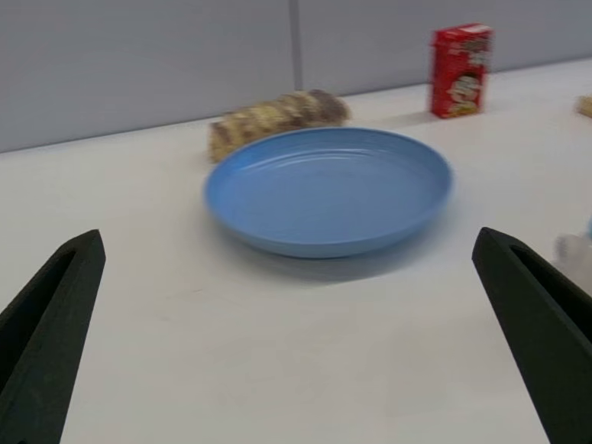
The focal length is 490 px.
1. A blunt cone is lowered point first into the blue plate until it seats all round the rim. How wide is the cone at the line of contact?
approximately 19.1 centimetres
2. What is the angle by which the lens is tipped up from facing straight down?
approximately 58 deg
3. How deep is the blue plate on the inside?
approximately 2.0 centimetres
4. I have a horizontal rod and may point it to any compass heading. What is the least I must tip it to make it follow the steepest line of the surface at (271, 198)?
approximately 1 deg
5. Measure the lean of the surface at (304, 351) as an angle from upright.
approximately 90 deg
